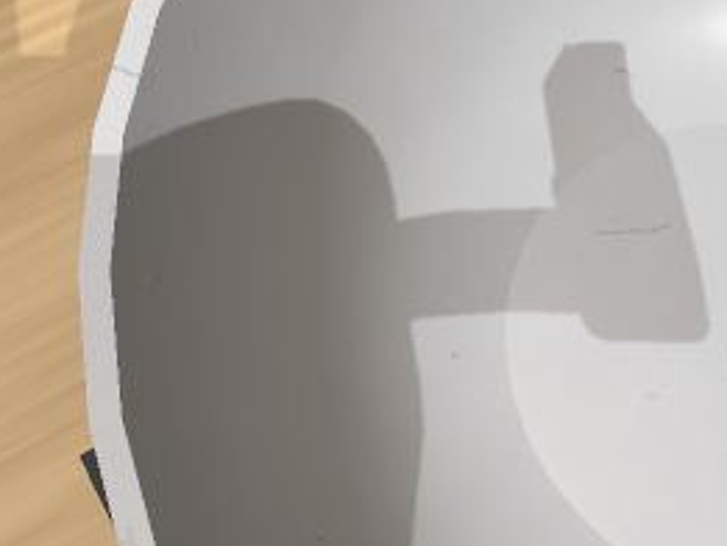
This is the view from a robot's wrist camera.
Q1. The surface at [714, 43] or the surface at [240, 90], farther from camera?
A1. the surface at [714, 43]

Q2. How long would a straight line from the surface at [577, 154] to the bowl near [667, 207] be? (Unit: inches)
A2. 0.6 inches

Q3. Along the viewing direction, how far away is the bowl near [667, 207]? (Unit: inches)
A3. 7.2 inches

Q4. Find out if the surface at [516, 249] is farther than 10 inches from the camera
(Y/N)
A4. N

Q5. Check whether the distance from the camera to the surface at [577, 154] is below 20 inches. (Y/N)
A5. Y

